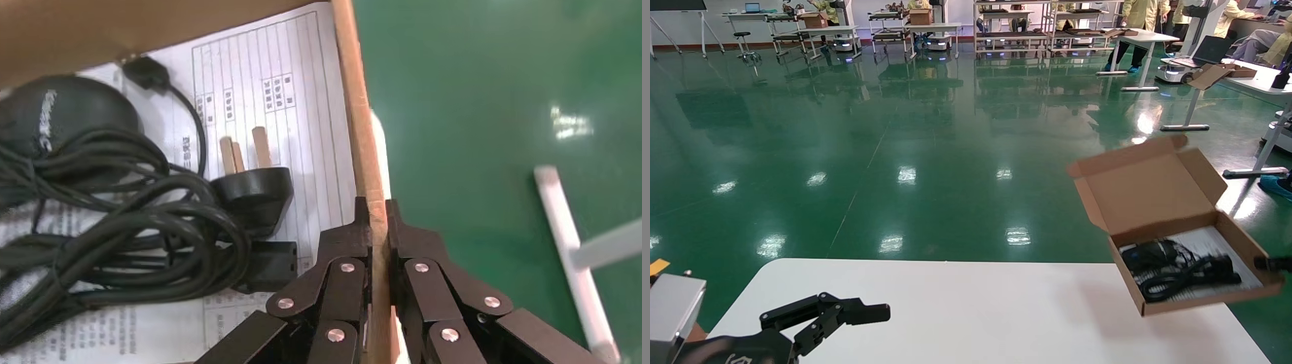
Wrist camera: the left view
Need depth of the point at (x=637, y=128) from the camera.
107.0 cm
Tell which is farther away: the point at (x=634, y=269) or the point at (x=421, y=45).
the point at (x=421, y=45)
How long would a straight line from the point at (x=537, y=225) to the point at (x=634, y=269) be?
25.2 cm
In this picture, how far from the camera is the point at (x=524, y=110)?
108.9 cm
How distant is the point at (x=637, y=128) from the point at (x=524, y=110)?
30.7 cm
How far from the camera would you say the point at (x=570, y=74) is?
111.7 cm
The point at (x=433, y=194) — depth?
103.4 cm
Depth estimate for the point at (x=537, y=225), please.
99.3 cm
